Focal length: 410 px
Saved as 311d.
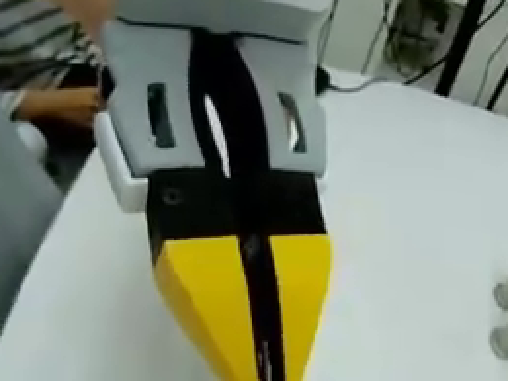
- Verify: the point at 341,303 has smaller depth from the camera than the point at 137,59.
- nope
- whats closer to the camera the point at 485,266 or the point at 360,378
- The point at 360,378, by the look of it.
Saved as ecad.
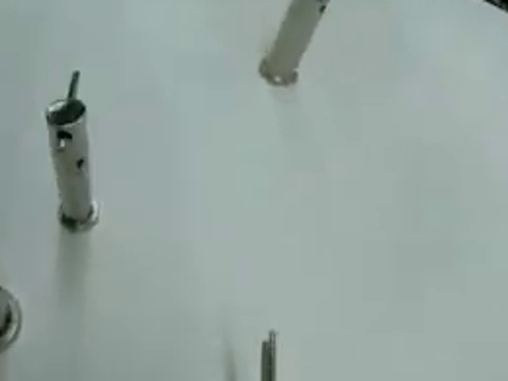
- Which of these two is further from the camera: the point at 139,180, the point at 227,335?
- I think the point at 139,180.
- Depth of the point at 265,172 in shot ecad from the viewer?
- It's roughly 21.2 centimeters from the lens.
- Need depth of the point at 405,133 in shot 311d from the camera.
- Somewhere near 41.8 centimeters.
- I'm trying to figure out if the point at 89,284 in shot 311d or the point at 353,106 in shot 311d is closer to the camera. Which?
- The point at 89,284 in shot 311d.
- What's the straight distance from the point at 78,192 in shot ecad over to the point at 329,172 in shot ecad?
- Roughly 13.3 centimeters in a straight line.
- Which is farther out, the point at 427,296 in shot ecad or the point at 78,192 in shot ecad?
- The point at 427,296 in shot ecad, I'd say.
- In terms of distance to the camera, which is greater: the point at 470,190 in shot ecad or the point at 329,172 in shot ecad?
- I'd go with the point at 470,190 in shot ecad.
